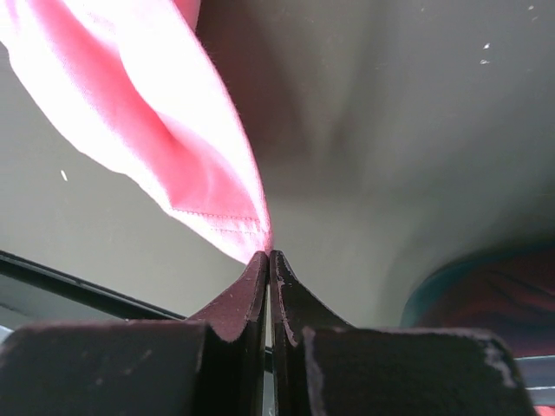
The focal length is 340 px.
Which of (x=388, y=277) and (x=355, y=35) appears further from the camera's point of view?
(x=388, y=277)

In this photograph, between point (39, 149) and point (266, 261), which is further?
point (39, 149)

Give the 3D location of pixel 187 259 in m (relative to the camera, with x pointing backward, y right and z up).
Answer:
(-0.241, -0.064, -0.034)

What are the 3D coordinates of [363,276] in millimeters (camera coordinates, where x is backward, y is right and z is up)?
(-201, 51, -39)

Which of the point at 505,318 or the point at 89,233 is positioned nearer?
the point at 505,318

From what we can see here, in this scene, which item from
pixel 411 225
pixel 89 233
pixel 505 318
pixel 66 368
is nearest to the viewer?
pixel 66 368

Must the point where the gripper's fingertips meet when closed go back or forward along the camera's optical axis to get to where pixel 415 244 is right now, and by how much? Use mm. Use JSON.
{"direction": "forward", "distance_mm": 28}

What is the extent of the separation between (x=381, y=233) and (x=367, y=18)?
0.102m

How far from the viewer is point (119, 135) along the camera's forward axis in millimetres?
146

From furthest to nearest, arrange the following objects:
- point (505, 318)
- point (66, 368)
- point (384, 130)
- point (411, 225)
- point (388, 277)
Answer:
point (388, 277), point (411, 225), point (384, 130), point (505, 318), point (66, 368)

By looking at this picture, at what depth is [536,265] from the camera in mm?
143

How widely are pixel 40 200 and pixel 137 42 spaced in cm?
18.1

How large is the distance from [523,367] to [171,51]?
0.155 metres

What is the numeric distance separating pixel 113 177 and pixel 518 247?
8.99 inches

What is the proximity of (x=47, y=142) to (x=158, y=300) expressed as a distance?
147 millimetres

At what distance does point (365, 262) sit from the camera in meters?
0.194

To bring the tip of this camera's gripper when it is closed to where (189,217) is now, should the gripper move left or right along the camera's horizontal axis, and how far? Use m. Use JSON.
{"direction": "left", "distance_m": 0.036}

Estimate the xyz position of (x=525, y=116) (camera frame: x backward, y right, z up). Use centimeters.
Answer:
(-12.8, 9.5, 3.6)

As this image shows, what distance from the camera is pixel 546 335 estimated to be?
108 mm

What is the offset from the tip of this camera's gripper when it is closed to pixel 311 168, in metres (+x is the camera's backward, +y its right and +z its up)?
(-0.020, 0.021, 0.041)

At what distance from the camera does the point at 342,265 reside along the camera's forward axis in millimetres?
201

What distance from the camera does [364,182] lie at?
16.5 centimetres

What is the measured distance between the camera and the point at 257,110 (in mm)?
159

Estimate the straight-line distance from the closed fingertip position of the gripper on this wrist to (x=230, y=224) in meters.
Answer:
0.022

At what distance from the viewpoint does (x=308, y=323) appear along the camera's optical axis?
75mm

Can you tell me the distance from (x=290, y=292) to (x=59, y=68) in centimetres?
13.3

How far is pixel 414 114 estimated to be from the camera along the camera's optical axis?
0.140 meters
